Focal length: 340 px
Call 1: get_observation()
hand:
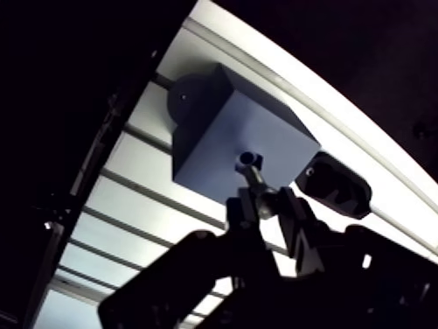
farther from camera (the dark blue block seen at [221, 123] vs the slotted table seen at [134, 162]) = slotted table
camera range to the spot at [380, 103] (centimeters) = 132.5
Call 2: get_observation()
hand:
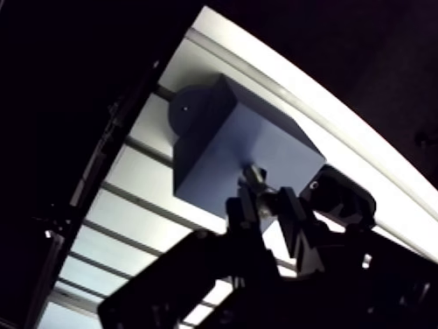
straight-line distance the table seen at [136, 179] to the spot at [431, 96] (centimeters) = 151.2
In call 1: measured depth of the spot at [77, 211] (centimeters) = 31.7
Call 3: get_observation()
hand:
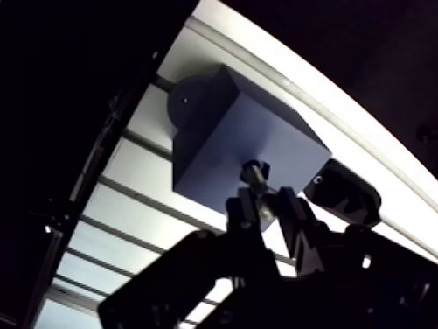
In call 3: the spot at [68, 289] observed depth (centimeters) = 34.7
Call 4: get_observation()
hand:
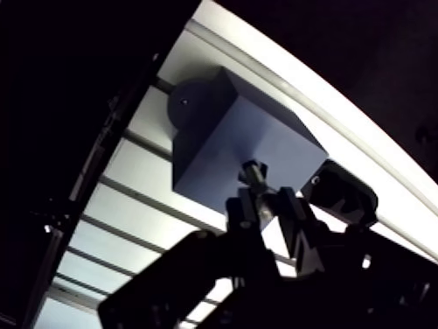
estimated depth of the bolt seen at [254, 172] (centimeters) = 19.9
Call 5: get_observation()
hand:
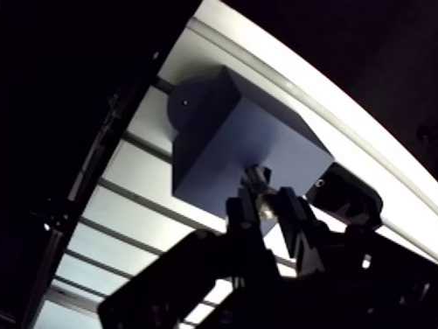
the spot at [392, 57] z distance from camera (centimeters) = 119.9
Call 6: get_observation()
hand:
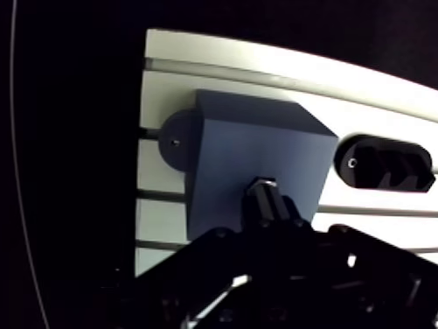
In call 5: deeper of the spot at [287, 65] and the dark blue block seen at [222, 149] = spot at [287, 65]
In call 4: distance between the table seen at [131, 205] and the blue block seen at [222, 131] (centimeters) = 14.5
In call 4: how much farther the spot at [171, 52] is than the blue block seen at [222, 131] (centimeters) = 4.0
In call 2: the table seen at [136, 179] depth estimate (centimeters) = 28.8
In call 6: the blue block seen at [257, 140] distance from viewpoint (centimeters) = 17.1
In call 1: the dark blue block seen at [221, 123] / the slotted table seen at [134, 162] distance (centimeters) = 11.8
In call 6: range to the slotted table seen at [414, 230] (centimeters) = 31.1
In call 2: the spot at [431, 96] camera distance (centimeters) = 131.1
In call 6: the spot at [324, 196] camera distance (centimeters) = 27.6
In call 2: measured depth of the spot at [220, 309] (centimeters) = 9.3
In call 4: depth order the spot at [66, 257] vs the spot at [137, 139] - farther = spot at [66, 257]
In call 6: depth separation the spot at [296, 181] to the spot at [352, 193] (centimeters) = 9.3
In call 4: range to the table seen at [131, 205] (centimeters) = 30.0
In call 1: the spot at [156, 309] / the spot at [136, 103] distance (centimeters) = 20.1
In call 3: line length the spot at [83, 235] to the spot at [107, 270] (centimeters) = 5.3
